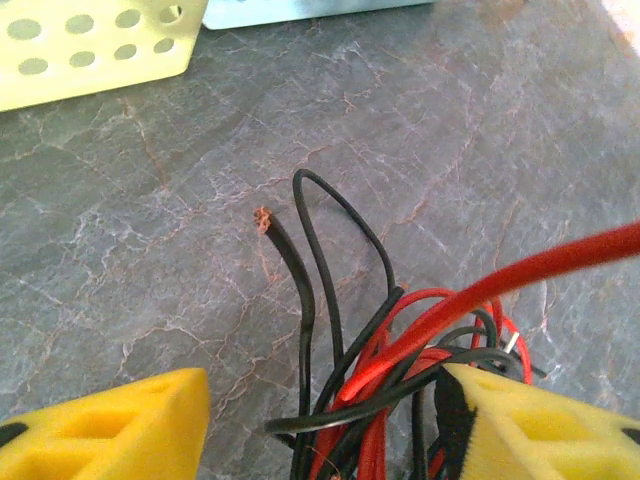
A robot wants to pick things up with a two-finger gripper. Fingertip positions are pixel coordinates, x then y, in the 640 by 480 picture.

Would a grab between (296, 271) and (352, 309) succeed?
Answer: No

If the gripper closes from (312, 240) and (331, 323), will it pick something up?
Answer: No

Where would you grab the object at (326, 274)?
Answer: [[292, 291], [354, 289]]

